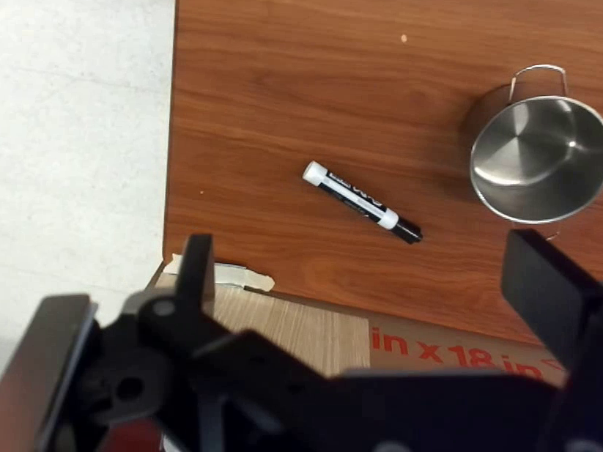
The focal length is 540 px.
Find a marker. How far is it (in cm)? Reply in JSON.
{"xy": [322, 178], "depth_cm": 47.7}
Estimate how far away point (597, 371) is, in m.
0.087
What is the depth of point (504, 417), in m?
0.085
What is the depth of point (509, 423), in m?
0.084
